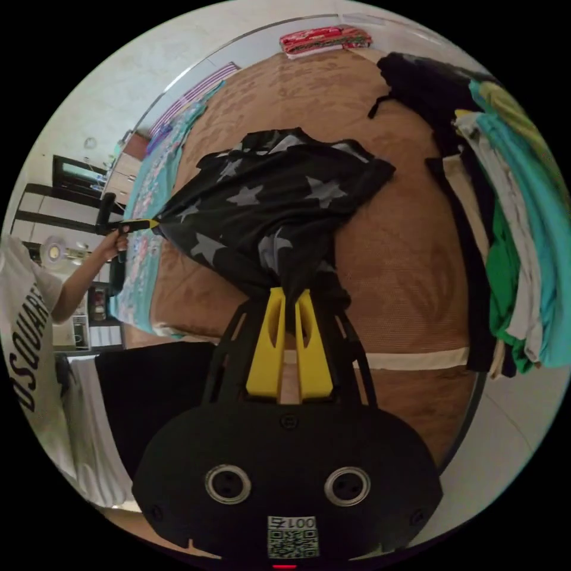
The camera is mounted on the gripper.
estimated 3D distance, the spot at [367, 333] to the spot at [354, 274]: 11 centimeters
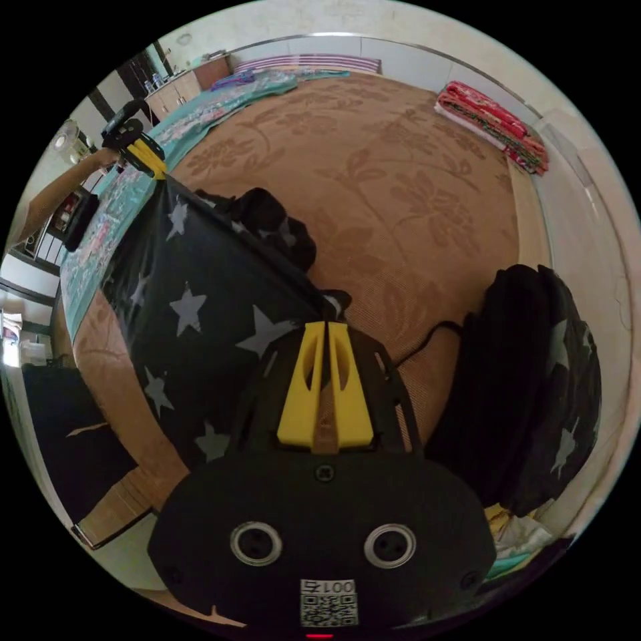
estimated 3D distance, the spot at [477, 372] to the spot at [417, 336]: 13 centimeters
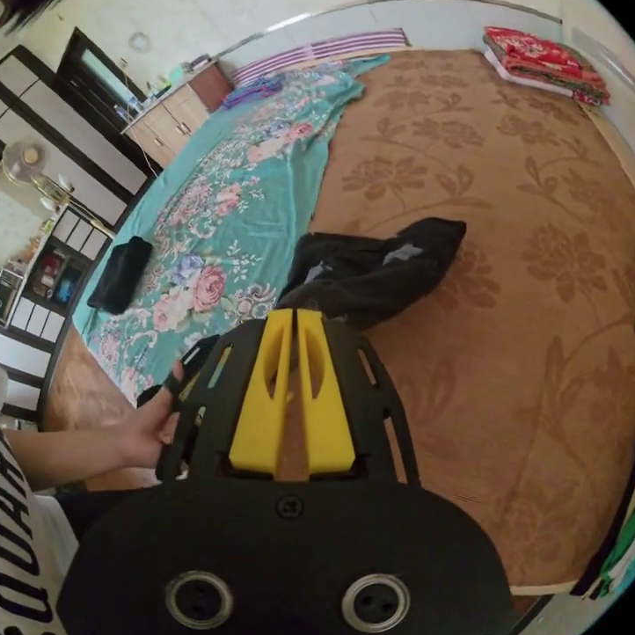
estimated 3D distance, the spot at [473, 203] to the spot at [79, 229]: 469 centimeters
